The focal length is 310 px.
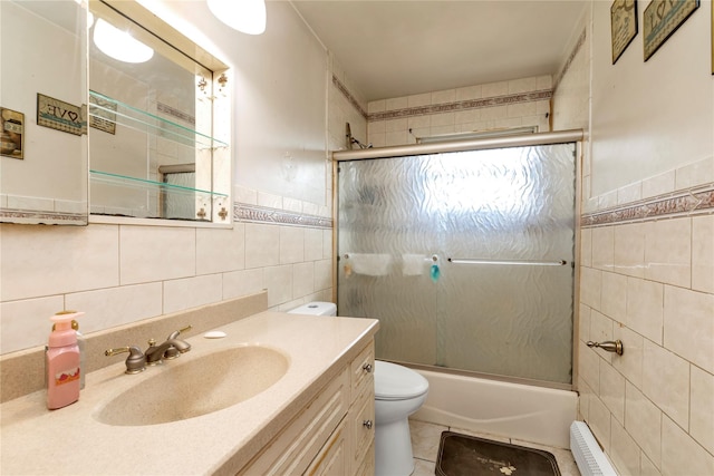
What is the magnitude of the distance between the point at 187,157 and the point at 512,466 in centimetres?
198

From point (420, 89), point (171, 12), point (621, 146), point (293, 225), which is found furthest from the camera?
point (420, 89)

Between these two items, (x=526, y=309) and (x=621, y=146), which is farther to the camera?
(x=526, y=309)

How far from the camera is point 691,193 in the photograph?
805 millimetres

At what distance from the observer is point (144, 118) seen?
0.93 meters

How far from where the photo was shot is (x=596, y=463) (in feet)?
4.16

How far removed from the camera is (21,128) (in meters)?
0.63

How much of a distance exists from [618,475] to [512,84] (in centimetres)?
253

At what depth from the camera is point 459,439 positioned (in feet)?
5.59

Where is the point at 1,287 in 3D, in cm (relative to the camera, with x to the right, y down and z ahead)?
(-69, 10, 60)

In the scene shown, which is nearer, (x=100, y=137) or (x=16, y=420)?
(x=16, y=420)

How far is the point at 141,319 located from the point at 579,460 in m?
1.90

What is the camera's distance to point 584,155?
1.64 metres

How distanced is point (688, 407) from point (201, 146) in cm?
167

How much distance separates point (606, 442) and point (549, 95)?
2305mm

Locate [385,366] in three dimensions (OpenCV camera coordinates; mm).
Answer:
(151, 682, 1644)

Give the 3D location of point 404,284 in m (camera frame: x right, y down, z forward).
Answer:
(0.31, 0.31, 2.02)

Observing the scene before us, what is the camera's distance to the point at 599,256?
142 cm

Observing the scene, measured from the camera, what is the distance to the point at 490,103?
101 inches

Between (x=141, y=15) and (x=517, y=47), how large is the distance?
7.06ft

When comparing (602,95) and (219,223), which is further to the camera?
(602,95)

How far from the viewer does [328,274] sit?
208 cm

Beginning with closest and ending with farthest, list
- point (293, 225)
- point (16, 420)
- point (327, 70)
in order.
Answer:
point (16, 420) < point (293, 225) < point (327, 70)
